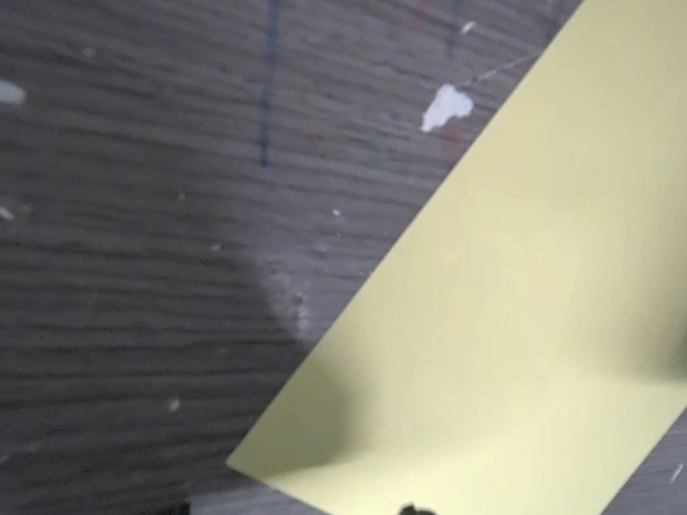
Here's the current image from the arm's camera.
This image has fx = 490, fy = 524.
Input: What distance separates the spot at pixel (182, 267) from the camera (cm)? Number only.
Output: 7.6
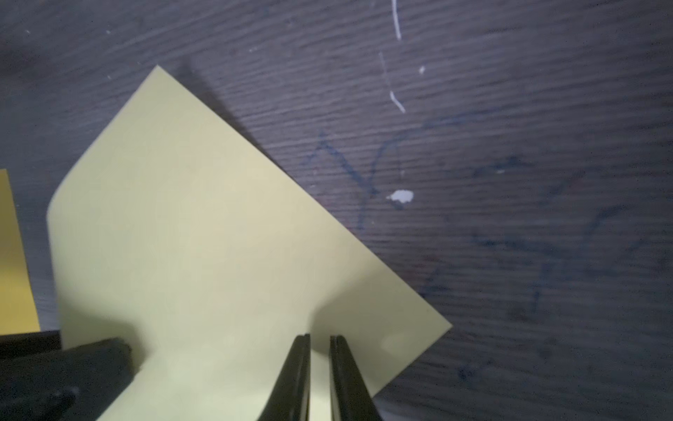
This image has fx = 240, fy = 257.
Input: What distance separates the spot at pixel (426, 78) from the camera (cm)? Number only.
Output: 7.5
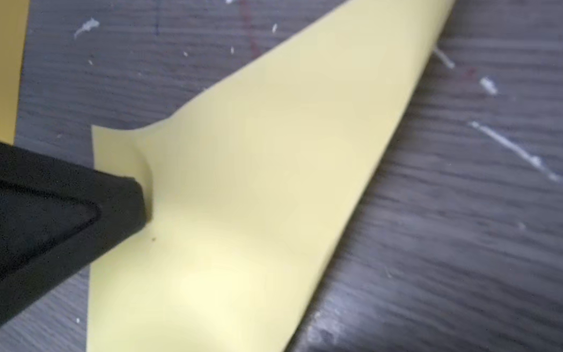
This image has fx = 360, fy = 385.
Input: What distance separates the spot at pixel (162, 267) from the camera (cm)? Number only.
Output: 11.9
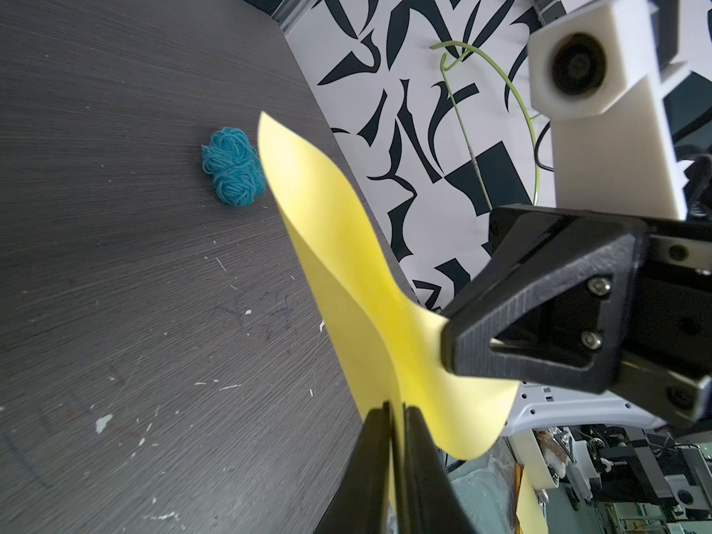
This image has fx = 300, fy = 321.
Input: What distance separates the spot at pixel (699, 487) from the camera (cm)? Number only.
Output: 51.9
